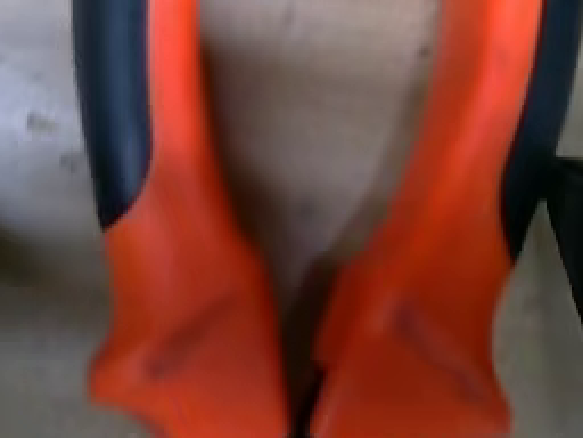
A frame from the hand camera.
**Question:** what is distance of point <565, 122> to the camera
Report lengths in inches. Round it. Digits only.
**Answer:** 4

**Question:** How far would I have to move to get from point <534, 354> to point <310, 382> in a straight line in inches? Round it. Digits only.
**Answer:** 1

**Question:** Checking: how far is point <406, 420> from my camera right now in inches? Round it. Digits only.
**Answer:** 4

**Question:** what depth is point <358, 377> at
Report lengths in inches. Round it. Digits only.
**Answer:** 4

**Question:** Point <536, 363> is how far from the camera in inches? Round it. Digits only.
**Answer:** 4

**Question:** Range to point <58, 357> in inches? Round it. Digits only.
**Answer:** 4

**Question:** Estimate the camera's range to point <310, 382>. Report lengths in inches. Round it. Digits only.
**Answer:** 4

